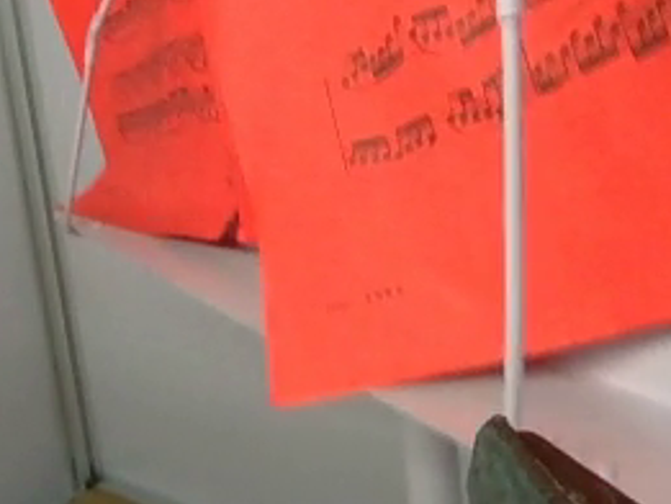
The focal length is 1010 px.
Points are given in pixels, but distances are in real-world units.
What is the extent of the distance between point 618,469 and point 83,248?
3.010 feet

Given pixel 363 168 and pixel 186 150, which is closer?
pixel 363 168

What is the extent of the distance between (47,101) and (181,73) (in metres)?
0.67

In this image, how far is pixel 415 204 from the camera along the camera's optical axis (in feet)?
0.73

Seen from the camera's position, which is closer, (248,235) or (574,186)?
(574,186)

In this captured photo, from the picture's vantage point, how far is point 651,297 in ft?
0.63

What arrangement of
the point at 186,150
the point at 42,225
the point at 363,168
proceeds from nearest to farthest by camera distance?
the point at 363,168
the point at 186,150
the point at 42,225

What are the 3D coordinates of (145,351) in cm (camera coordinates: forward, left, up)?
(104.1, 19.8, -10.2)

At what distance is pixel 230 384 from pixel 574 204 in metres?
0.81

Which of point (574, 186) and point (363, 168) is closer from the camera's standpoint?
point (574, 186)

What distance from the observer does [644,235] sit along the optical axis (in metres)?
0.19

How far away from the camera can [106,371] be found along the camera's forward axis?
3.579 ft

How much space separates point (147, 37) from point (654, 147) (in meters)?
0.27

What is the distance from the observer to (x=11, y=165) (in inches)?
39.94

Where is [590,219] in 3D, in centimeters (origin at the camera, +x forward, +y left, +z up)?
(19.7, -4.6, 0.7)

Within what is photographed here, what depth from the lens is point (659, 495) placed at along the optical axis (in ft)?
0.58

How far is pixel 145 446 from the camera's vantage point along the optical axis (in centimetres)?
109.4

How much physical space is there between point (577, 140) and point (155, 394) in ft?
2.98

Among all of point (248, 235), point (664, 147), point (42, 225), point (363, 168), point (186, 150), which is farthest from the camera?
point (42, 225)

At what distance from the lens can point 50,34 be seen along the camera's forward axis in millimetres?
956

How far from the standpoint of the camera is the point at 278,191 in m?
0.24

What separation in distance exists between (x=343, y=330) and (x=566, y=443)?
0.06 metres

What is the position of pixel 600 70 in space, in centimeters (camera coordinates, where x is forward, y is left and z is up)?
(19.0, -4.7, 3.3)
